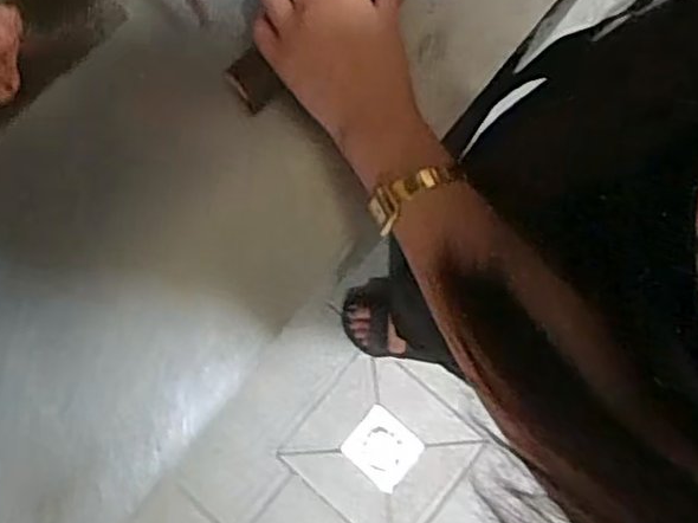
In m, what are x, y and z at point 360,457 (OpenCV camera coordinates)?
(0.008, 0.317, 1.254)

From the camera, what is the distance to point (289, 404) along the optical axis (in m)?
1.22

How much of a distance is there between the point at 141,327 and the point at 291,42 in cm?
20.4

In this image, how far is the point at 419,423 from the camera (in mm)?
1273

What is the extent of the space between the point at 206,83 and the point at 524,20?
0.757 feet

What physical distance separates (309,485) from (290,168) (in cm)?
84.4

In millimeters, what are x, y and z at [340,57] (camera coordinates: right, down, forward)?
(-5, -124, 417)

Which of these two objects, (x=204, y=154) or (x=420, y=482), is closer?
(x=204, y=154)

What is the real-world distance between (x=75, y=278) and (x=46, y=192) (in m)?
0.06

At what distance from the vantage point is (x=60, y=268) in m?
0.44

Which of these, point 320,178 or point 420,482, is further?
point 420,482

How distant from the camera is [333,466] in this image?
123.7cm

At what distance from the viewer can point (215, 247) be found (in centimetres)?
47.6

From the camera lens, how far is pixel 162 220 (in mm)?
466

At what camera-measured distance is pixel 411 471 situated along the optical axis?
1.26 m

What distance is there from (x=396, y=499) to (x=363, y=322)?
29.0 centimetres

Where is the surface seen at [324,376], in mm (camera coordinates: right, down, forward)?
(-49, 188, 1240)

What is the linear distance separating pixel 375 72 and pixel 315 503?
0.94m

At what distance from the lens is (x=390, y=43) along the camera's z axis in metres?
0.42

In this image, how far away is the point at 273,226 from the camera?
48.7 centimetres
